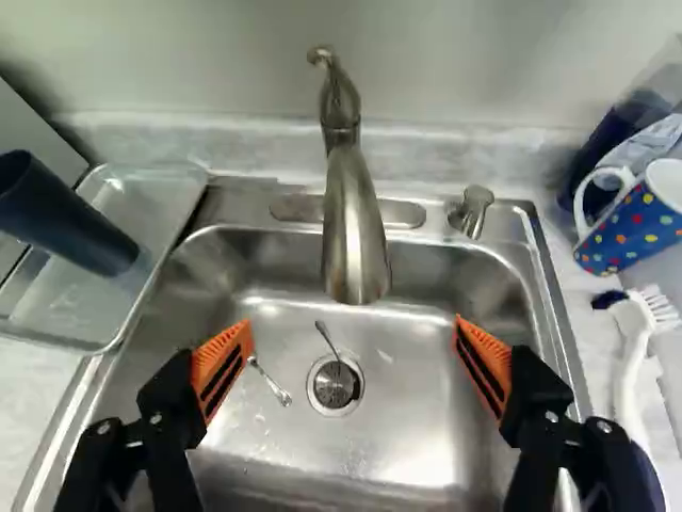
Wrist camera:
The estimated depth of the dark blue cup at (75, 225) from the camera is 11.9 inches.
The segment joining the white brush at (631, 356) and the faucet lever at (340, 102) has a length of 18.3 inches.
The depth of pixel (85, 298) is 14.4 inches.
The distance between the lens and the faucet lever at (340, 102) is 10.4 inches.
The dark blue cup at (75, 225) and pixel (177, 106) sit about 9.7 inches from each other.
